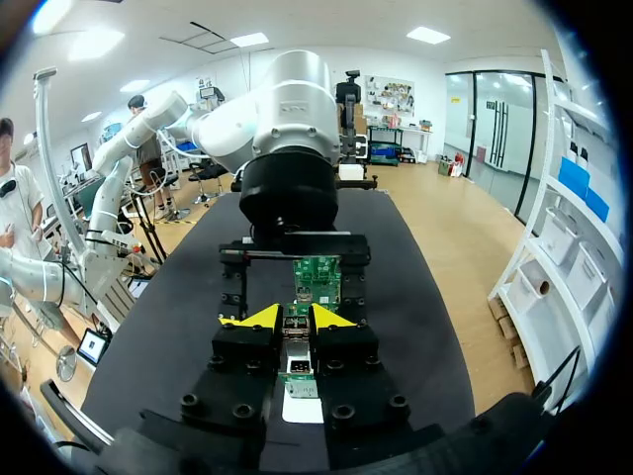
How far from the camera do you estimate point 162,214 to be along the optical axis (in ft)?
8.270

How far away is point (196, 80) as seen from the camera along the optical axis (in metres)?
3.192

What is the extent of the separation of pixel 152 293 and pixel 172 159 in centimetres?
434.9

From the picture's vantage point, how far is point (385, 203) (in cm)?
69.5

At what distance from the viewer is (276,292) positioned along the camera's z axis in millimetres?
404

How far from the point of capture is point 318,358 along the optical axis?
7.1 cm

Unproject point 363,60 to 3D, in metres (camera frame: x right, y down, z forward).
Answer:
(1.143, -3.240, 2.879)

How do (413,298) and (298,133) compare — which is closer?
(298,133)

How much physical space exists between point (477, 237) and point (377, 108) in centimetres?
305.2

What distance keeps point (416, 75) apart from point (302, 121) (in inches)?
183.79

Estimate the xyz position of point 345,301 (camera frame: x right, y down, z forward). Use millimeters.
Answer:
(36, 60, 169)

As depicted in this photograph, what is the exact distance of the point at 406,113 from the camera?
3.377m

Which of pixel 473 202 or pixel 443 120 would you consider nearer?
pixel 473 202

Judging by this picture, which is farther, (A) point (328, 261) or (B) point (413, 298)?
(B) point (413, 298)

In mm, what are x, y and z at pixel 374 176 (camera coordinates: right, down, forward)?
(881, -673, 2440)

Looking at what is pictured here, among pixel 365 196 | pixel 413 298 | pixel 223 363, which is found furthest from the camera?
pixel 365 196

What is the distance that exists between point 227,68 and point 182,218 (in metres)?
3.220

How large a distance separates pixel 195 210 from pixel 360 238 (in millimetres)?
2793

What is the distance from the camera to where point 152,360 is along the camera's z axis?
0.249m

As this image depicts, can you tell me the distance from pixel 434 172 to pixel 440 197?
1.200 meters

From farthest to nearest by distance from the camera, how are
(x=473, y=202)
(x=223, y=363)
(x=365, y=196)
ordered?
1. (x=473, y=202)
2. (x=365, y=196)
3. (x=223, y=363)

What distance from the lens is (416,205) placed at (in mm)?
2201

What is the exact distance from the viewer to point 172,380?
22.6 centimetres
